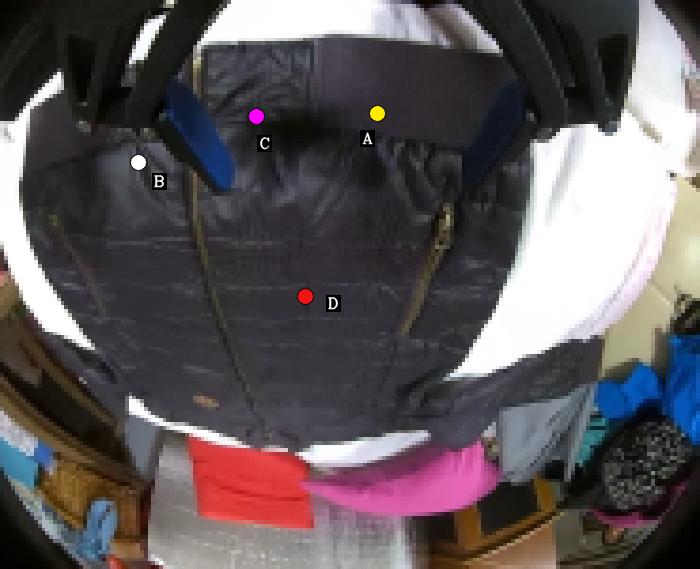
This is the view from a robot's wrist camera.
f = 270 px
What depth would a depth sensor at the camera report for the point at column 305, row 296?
about 21.0 cm

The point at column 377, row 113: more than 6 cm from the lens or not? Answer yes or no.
yes

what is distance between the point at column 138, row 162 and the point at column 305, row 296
about 16.3 cm

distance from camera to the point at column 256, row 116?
about 13.2 cm

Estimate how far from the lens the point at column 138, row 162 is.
about 12.7 cm

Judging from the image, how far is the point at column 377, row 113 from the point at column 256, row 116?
about 7.0 cm

